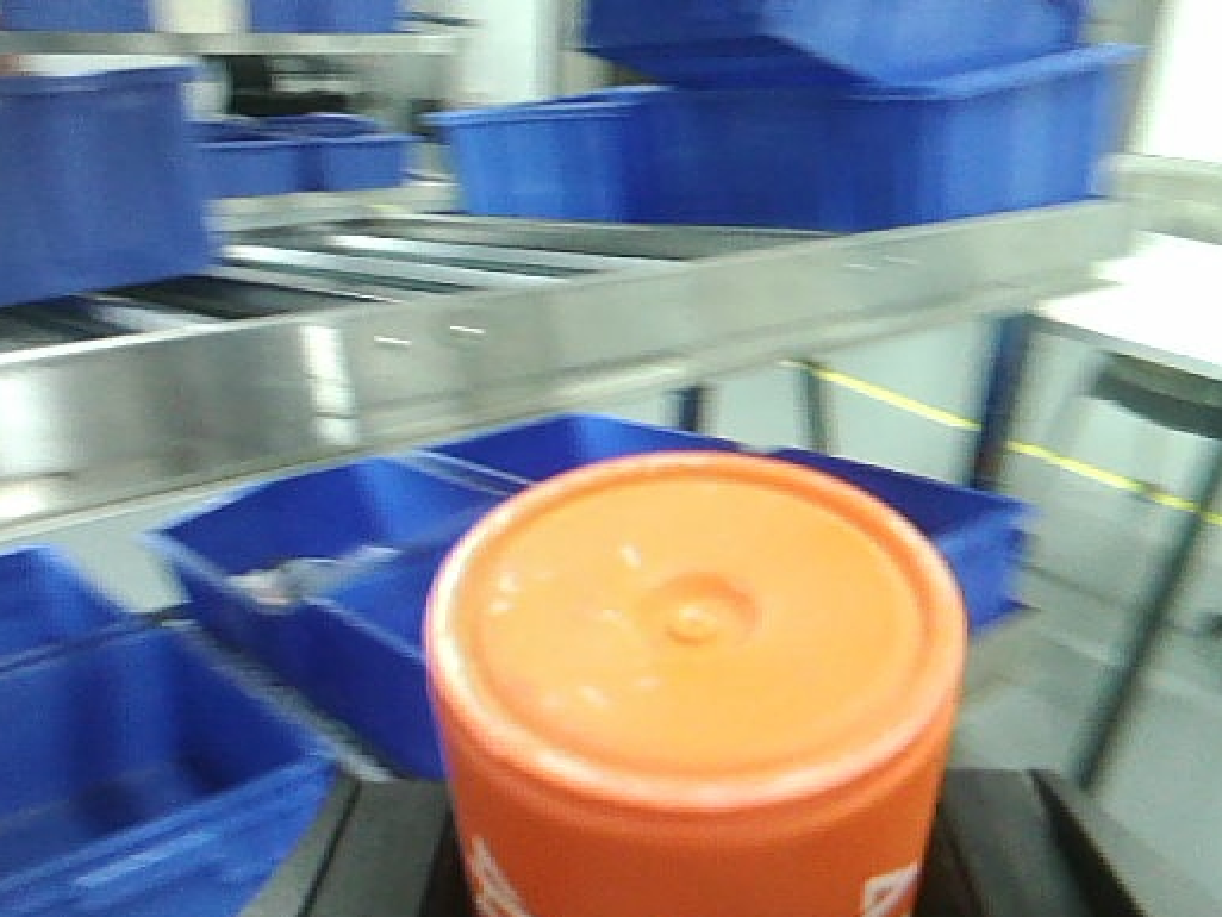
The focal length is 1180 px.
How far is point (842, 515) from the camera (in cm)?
10.4
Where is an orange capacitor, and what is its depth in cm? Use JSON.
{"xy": [701, 789], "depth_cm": 8.0}
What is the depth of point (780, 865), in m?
0.08
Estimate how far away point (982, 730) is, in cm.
210.7
